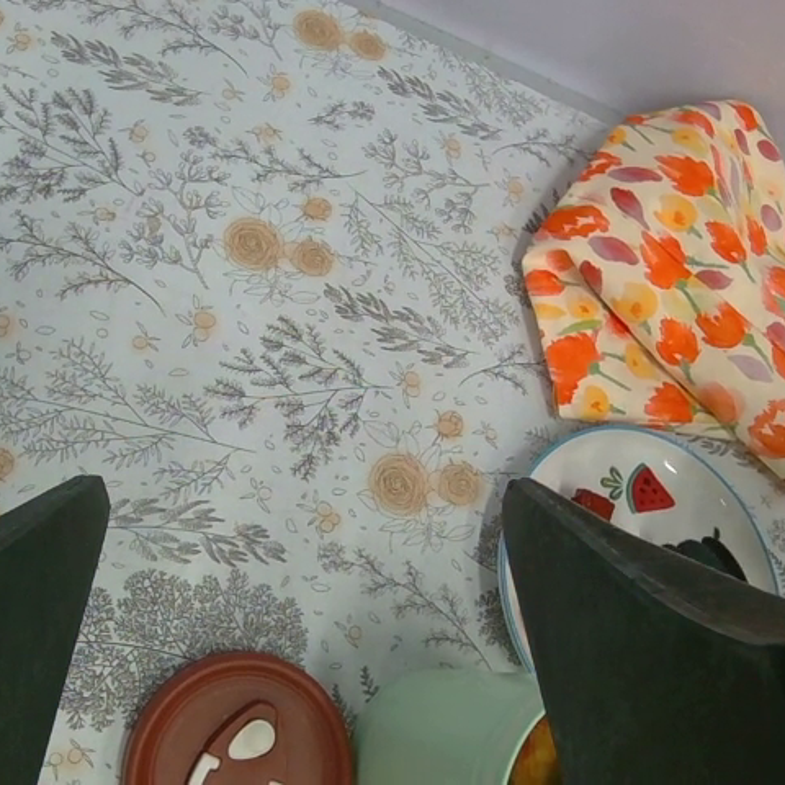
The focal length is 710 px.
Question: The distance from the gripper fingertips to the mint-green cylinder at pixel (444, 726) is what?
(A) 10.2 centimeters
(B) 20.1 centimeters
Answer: (B)

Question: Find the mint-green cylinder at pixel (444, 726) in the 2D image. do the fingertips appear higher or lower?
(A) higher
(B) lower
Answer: (A)

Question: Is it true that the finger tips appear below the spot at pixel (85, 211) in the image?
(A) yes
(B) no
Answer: (A)

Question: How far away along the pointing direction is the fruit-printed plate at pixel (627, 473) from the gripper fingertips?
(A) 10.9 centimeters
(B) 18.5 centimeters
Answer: (B)

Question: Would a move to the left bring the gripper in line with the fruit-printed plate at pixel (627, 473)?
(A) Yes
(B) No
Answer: (B)

